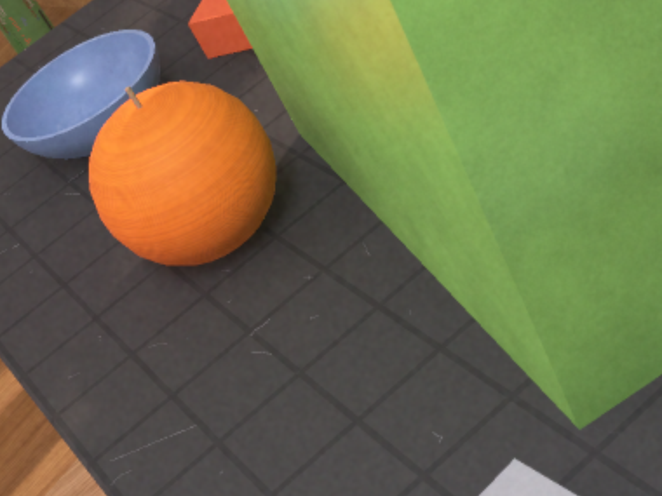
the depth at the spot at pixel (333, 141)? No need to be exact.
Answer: about 502 millimeters
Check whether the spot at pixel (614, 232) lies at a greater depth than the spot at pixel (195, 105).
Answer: no
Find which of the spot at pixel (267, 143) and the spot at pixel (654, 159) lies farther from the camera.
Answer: the spot at pixel (267, 143)
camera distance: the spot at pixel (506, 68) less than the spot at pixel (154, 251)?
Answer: yes
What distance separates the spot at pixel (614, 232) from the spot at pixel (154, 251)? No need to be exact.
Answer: about 230 millimeters
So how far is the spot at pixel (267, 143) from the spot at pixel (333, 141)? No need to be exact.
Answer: about 35 millimeters
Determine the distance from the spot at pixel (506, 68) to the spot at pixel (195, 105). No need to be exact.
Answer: about 223 millimeters
